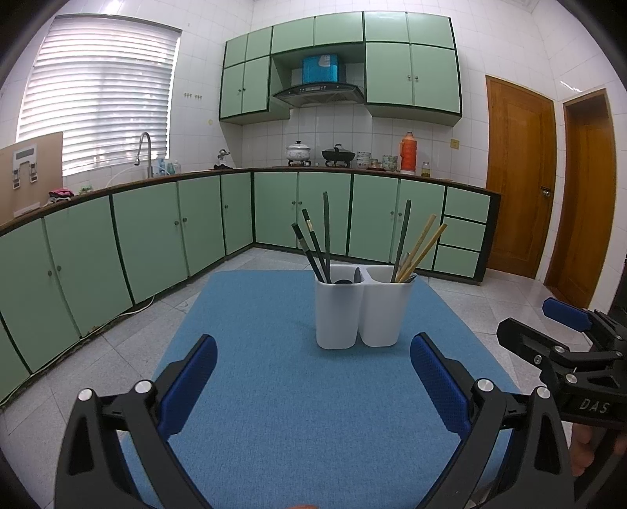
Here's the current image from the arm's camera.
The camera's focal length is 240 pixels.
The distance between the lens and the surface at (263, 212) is 218.7 cm.
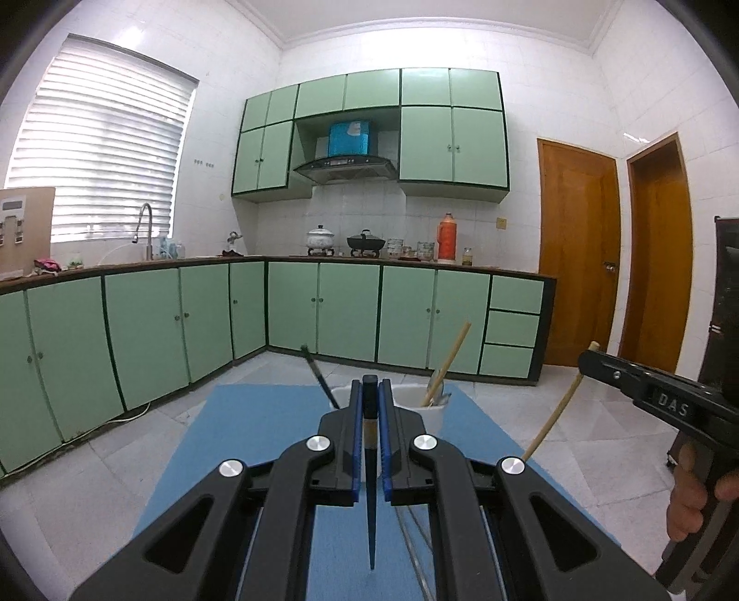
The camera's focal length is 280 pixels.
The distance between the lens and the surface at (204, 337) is 155.2 cm.
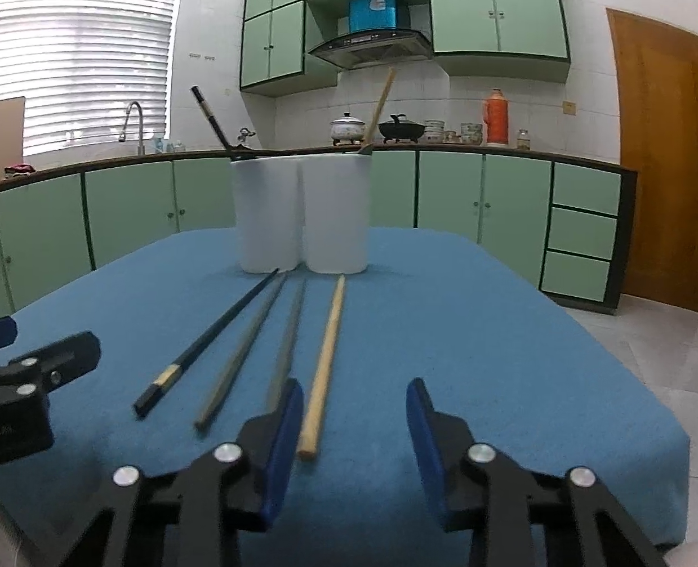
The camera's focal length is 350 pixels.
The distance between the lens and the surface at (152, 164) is 139.1 cm.
